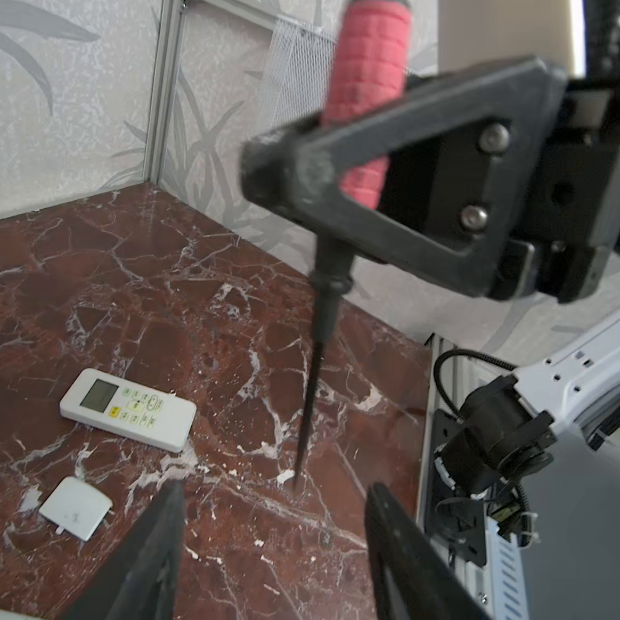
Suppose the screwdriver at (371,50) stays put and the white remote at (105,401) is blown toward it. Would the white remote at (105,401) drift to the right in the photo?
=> yes
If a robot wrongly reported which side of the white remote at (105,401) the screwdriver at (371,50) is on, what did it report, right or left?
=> left
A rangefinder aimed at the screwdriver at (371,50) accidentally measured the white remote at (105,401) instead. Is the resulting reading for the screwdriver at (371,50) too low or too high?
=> too high
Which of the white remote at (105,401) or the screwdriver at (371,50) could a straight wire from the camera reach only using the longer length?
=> the white remote
